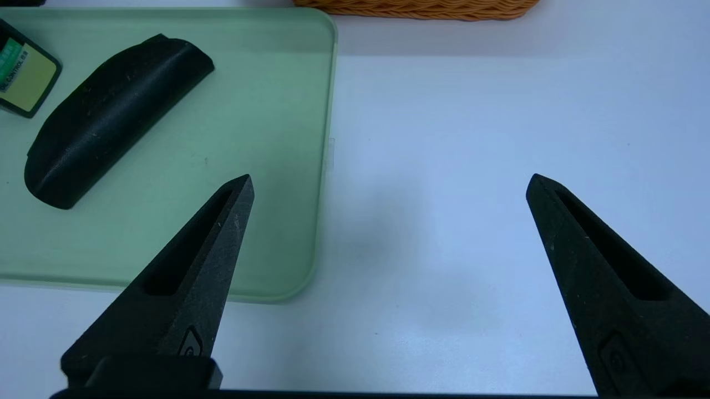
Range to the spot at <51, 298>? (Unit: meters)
0.293 m
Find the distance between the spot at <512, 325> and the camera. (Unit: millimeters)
264 mm
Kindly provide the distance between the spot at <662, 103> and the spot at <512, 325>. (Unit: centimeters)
23.2 cm
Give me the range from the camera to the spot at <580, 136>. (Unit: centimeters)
30.2 cm
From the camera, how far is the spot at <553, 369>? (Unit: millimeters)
254 mm
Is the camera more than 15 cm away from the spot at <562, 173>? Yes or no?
Yes
